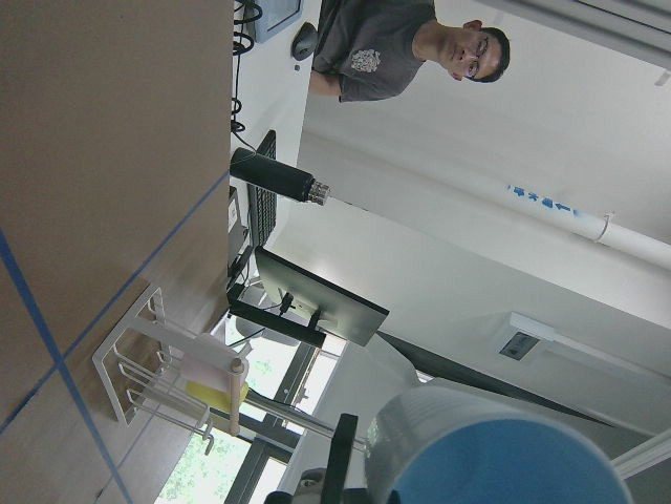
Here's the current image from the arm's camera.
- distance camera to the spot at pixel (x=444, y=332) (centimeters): 292.5
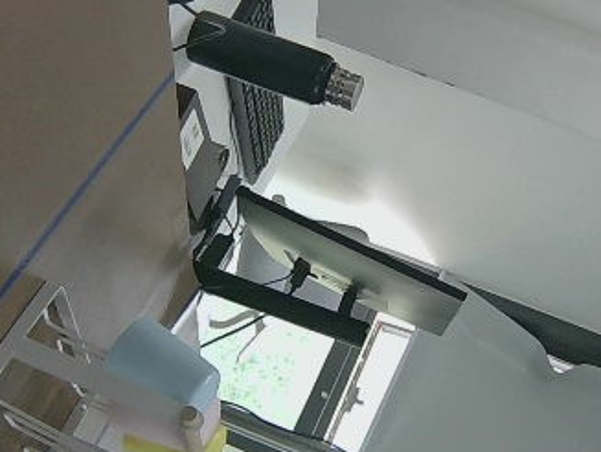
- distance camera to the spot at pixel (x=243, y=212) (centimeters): 114.6
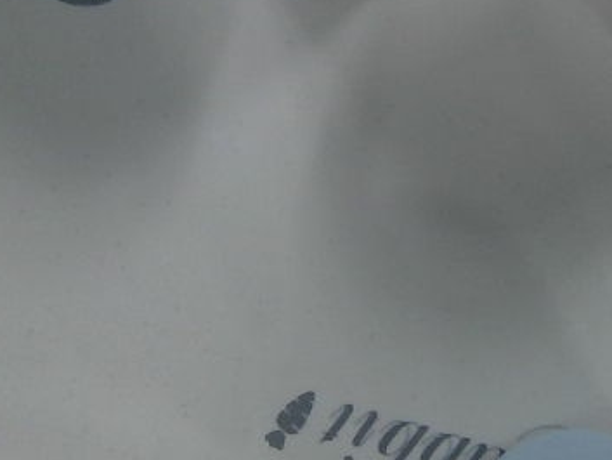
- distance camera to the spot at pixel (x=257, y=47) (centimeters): 21.6
